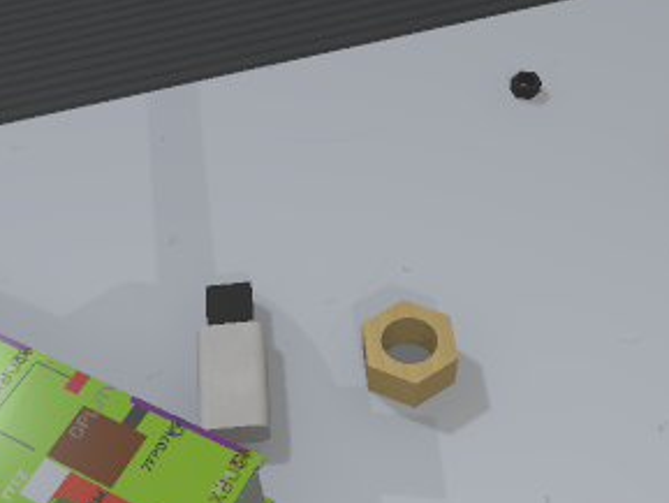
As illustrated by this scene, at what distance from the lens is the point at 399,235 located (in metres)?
0.306

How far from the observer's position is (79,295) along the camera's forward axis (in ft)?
0.964

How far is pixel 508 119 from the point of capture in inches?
13.38

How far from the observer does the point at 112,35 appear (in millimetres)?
1463

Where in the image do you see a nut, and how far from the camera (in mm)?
(415, 332), 272 mm

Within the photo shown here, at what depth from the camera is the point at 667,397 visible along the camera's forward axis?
0.263 meters

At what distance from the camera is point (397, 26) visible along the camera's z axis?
1.443 meters

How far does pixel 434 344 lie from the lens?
0.881 ft

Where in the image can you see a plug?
[232,367]
